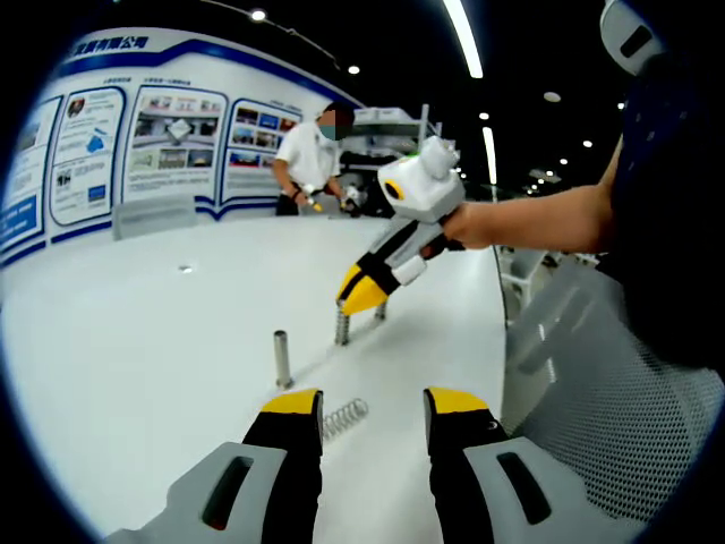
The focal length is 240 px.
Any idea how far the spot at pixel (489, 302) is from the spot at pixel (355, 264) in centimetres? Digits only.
34.6
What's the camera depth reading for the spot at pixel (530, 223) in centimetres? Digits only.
22.8
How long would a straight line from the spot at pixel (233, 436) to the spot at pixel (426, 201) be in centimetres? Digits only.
26.5
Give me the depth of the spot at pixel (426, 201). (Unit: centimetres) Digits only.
21.4
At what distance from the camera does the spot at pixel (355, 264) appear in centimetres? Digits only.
28.0
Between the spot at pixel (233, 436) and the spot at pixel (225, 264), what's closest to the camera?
spot at pixel (233, 436)
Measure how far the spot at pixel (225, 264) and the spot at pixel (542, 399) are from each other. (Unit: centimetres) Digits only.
60.5
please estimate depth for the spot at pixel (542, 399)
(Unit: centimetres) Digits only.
18.1
